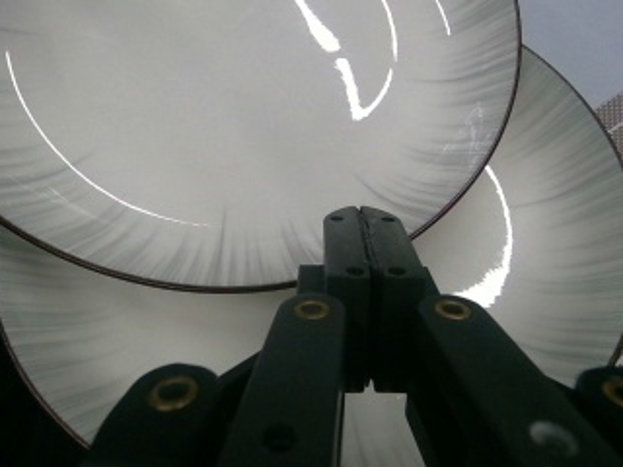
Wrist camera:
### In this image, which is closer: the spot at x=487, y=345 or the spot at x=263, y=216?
spot at x=487, y=345

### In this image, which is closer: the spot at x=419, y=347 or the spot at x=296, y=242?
spot at x=419, y=347

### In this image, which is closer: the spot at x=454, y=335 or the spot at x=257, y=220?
spot at x=454, y=335

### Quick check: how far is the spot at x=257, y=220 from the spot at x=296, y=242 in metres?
0.016

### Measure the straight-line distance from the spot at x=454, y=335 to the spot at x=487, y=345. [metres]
0.005

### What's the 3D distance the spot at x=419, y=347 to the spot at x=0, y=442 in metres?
0.210

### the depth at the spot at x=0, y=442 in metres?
0.190

